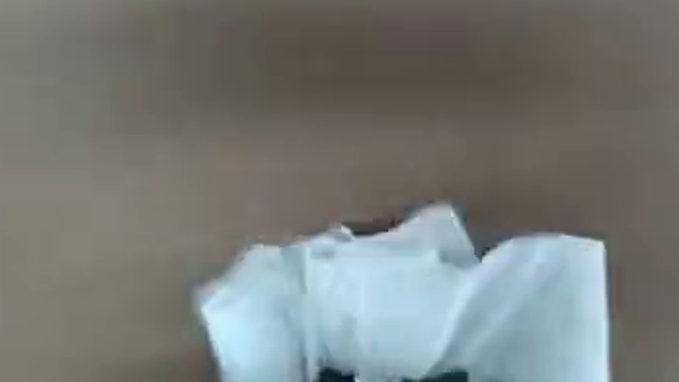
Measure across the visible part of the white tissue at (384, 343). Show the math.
Real size ~ 8.8 cm
Edge pixels: (202, 316), (607, 378)
Apparent size = sqrt((607 - 202)**2 + (378 - 316)**2) = 410 px
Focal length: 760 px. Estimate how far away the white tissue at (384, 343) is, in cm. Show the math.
Depth = focal length * real size / apparent size = 760 * 8.8 / 410 = 16.3 cm
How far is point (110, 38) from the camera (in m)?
0.141
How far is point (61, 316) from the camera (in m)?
0.162
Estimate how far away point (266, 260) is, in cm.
15.6
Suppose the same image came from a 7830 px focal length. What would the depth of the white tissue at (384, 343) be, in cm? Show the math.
Depth = focal length * real size / apparent size = 7830 * 8.8 / 410 = 168.1 cm
